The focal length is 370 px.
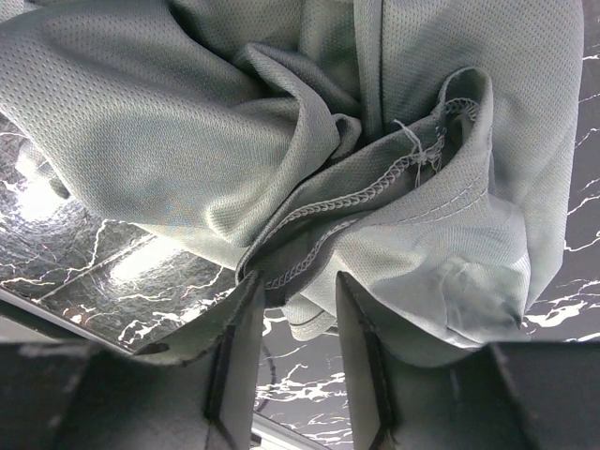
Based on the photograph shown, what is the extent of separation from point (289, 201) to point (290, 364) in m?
0.274

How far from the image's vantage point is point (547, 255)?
241 millimetres

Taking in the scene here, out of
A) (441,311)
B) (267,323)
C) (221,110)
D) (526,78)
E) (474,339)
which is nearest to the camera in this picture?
(221,110)

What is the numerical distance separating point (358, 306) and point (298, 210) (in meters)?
0.055

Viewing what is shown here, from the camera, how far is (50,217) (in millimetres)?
234

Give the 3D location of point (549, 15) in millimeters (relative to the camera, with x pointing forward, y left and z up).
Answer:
(124, -84, 73)

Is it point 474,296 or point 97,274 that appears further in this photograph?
point 97,274

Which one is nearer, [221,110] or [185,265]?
[221,110]

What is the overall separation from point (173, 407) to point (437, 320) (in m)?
0.192

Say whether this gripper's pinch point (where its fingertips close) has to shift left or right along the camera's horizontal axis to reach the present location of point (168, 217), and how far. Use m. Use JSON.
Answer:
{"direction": "left", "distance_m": 0.055}

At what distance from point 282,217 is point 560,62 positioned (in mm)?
121

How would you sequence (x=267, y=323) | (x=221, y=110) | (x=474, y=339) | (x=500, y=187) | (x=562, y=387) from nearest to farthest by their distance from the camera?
(x=562, y=387), (x=221, y=110), (x=500, y=187), (x=474, y=339), (x=267, y=323)

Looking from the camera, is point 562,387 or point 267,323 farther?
point 267,323

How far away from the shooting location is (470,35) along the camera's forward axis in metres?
0.129

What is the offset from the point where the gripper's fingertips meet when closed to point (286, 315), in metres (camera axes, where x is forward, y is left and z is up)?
(0.076, 0.009, -0.034)

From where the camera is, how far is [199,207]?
157mm

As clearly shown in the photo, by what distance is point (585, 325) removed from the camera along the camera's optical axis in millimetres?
314

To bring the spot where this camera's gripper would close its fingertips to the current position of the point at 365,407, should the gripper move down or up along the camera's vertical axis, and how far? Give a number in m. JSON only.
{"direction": "down", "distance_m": 0.019}

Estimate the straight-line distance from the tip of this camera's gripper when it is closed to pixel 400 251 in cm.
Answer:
6.0

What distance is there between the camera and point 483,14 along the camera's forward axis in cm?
12.3

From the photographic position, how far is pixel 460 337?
0.236m

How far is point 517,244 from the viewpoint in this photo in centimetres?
18.4

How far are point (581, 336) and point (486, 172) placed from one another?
304 millimetres

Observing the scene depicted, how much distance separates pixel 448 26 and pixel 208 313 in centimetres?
12.0

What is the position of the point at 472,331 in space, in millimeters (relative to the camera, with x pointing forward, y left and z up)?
(240, -111, -67)

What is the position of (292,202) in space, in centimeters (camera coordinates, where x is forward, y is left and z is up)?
(14.0, 0.4, 1.0)

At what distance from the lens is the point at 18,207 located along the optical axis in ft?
0.752
